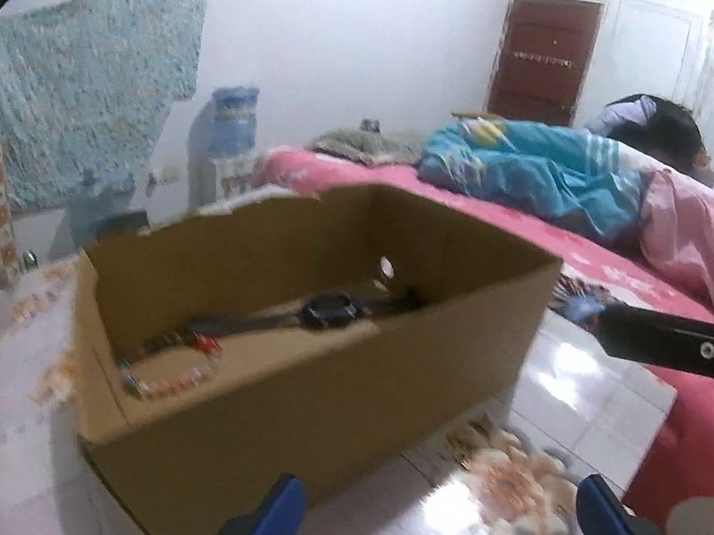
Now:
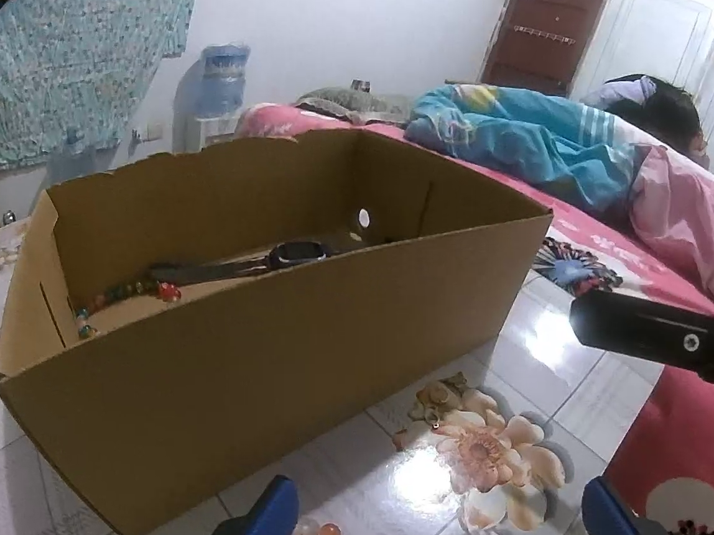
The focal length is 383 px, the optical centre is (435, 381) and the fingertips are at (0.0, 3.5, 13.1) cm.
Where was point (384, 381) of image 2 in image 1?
[416, 425]
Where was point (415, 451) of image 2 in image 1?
[447, 488]
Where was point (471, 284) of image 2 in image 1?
[493, 337]
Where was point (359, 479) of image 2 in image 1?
[399, 515]
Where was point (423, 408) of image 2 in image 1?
[453, 449]
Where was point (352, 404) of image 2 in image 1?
[387, 447]
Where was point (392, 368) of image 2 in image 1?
[425, 415]
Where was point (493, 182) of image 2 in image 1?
[507, 233]
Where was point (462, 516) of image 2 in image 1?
out of view
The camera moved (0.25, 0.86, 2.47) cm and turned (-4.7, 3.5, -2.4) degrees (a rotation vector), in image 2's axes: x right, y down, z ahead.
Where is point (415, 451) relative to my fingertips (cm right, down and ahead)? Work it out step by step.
In image 1: (447, 488)
Lens distortion: small
With the camera's turn undone = (447, 488) rotated by (4.7, -3.5, 2.4) degrees = (420, 455)
Parallax in x = 420 − 415 = 5 px, too small to triangulate
Depth ≈ 21.6 cm
Right of the camera = (x − centre x) × depth ÷ focal length = (415 − 435) × 21.6 ÷ 383 = -1.1 cm
Down from the camera = (y − centre y) × depth ÷ focal length = (451 − 381) × 21.6 ÷ 383 = 3.9 cm
From the fingertips = (right, down, depth) − fingertips = (-1.1, 3.9, 21.6) − (0.0, 3.5, 13.1) = (-1.1, 0.4, 8.5) cm
Between the fingers? no
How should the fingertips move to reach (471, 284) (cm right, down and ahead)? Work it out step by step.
In image 1: (493, 337)
Lens distortion: too large to triangulate
Depth ≈ 21.2 cm
Right of the camera ≈ 2.1 cm
Down from the camera ≈ -5.5 cm
From the fingertips = (right, down, depth) − fingertips = (2.1, -5.5, 21.2) − (0.0, 3.5, 13.1) = (2.1, -9.0, 8.1) cm
Between the fingers? no
